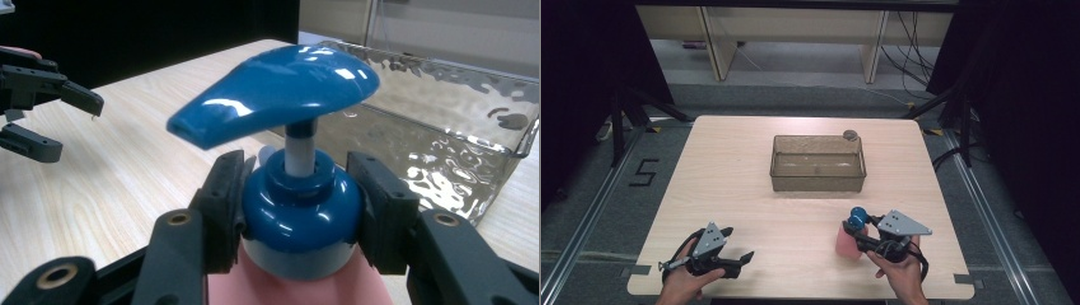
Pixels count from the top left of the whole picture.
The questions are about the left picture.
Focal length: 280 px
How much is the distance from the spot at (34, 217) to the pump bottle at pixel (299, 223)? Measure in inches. Roughly 11.6 inches.
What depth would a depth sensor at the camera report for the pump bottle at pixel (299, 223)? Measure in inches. Roughly 2.5 inches.
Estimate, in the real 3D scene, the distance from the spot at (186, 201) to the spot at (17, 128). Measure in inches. Roughly 5.8 inches.
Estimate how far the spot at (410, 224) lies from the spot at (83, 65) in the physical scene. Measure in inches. Roughly 44.2 inches.
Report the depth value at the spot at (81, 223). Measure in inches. Roughly 9.6 inches.
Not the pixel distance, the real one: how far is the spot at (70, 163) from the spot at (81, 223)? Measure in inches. Roughly 4.2 inches.
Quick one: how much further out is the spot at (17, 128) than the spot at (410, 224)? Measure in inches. Roughly 6.2 inches.
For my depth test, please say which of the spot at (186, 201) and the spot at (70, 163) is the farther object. The spot at (70, 163).
